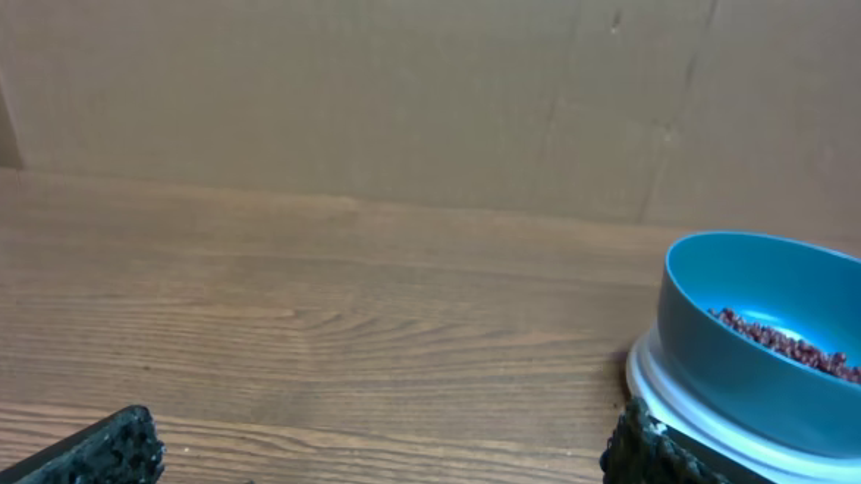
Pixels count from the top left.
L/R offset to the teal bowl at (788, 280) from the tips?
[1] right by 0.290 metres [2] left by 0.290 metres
[1]

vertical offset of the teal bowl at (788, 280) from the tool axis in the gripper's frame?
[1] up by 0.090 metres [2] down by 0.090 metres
[2]

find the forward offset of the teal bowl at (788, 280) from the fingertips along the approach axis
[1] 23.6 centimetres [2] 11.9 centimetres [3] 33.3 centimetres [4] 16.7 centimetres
[1]

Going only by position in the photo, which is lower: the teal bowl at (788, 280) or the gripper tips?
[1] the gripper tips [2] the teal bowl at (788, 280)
[1]

